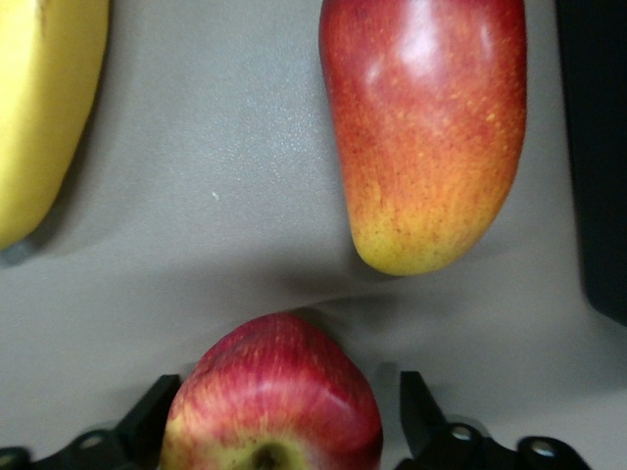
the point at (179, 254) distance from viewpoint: 0.160 meters
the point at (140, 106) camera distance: 0.154 meters
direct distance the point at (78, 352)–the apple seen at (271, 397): 0.108 meters
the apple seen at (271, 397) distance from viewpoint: 0.105 meters
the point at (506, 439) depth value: 0.169 meters
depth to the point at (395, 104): 0.105 meters
